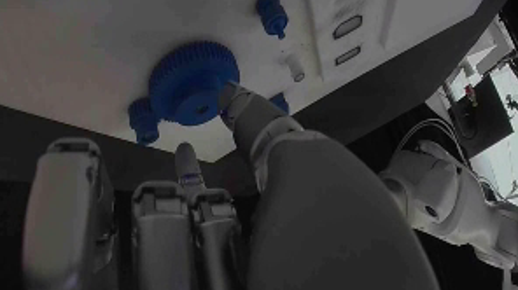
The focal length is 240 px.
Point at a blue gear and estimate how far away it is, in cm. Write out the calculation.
Location: (196, 79)
Opposite edges: (193, 42), (193, 124)
Size in the image = 124 - 42 = 82 px
Actual size ≈ 4.8 cm
Distance from the camera = focal length × actual size / size in the image = 240 × 4.8 / 82 = 14.0 cm
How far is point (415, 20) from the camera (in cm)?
17.0
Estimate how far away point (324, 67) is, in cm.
19.2
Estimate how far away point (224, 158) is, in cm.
32.5
